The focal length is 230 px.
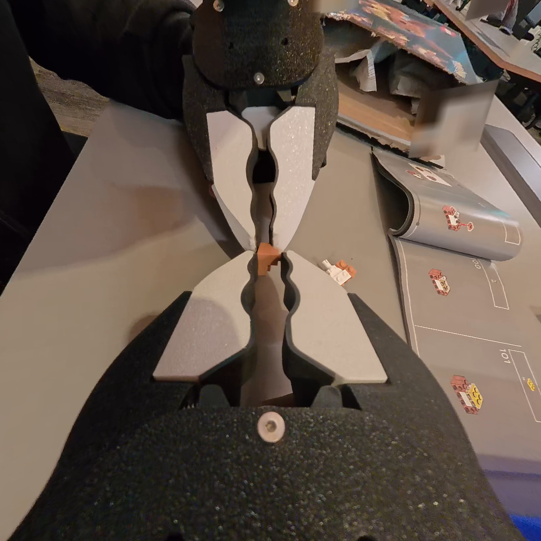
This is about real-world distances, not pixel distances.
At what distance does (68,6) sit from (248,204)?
9.11 inches

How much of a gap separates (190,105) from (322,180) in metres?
0.161

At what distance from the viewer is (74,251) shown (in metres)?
0.157

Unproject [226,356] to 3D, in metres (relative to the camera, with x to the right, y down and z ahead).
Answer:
(-0.013, 0.026, 0.068)

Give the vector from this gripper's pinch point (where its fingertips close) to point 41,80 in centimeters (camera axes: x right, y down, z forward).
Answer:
(-131.8, -108.3, 116.1)

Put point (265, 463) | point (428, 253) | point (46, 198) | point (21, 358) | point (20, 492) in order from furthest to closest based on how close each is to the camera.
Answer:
1. point (428, 253)
2. point (46, 198)
3. point (21, 358)
4. point (20, 492)
5. point (265, 463)

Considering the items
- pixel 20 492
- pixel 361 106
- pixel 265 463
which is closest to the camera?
pixel 265 463

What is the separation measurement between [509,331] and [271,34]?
308 mm

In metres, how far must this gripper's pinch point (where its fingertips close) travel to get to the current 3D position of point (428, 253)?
0.185

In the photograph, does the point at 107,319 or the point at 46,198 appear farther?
the point at 46,198

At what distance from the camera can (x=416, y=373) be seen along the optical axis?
2.57 inches

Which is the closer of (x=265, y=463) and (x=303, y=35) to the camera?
(x=265, y=463)

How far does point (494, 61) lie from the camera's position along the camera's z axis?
1540 millimetres

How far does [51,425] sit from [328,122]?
22.2 centimetres

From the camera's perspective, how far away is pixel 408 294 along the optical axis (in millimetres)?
204

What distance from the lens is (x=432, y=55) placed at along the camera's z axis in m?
0.317

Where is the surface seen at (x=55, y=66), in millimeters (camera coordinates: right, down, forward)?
(-207, -197, 219)

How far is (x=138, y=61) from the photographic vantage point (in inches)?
7.81

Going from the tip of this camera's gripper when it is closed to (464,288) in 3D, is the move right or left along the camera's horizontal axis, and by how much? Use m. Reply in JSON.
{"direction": "right", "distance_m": 0.190}

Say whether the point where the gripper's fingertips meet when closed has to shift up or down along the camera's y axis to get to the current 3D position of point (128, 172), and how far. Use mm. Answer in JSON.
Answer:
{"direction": "up", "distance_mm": 77}

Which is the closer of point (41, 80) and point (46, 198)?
point (46, 198)

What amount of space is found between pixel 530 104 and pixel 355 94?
269.2 centimetres

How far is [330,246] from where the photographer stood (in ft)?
0.705

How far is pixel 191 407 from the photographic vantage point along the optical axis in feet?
0.204

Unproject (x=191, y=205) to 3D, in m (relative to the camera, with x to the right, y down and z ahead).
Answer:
(-0.069, -0.057, 0.199)

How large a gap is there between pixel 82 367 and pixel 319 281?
5.57 inches

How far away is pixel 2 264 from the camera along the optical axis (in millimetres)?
148
